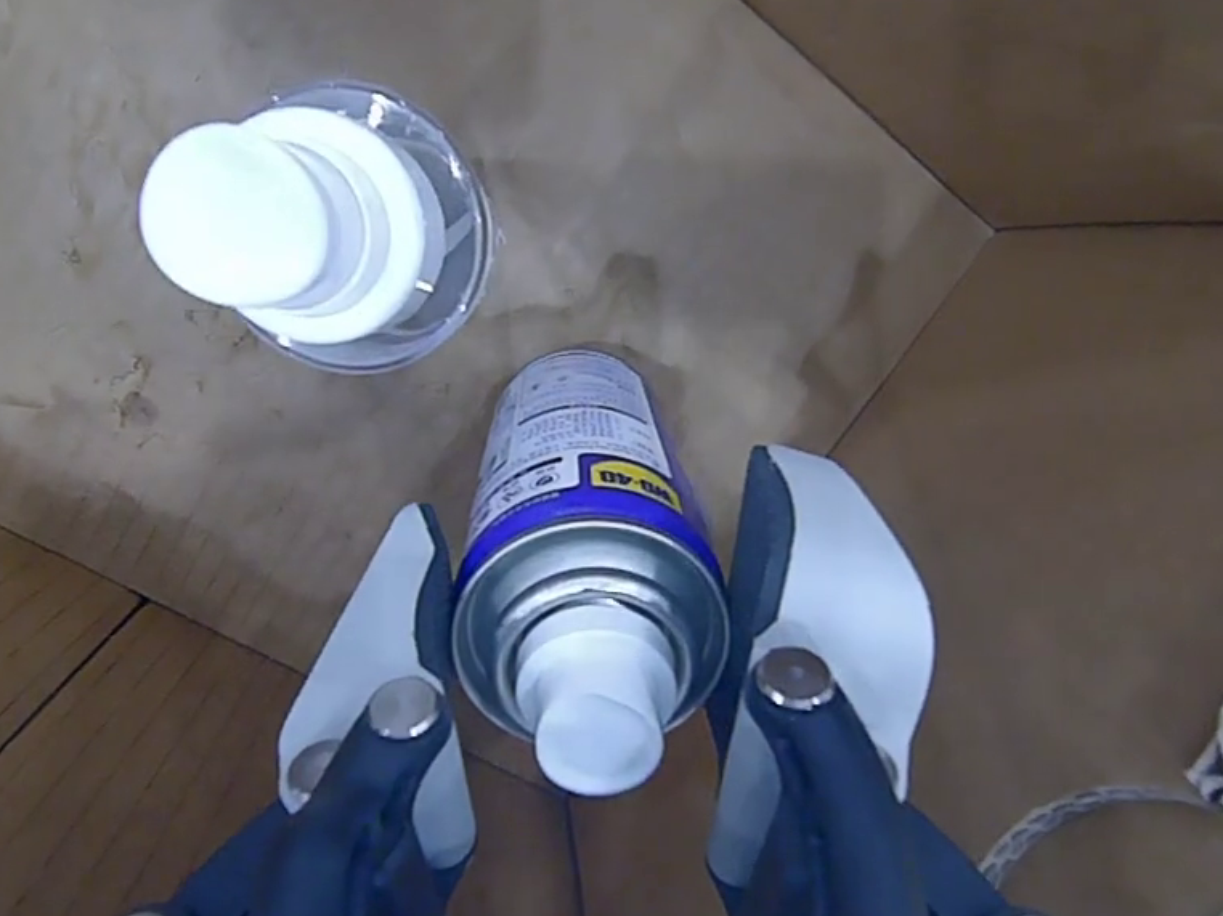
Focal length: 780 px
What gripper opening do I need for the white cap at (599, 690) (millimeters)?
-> 19 mm
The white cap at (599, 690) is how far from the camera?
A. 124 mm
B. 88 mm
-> B
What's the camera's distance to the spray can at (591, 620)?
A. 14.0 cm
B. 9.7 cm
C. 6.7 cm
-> B
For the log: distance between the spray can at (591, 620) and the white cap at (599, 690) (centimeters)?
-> 1.0 cm
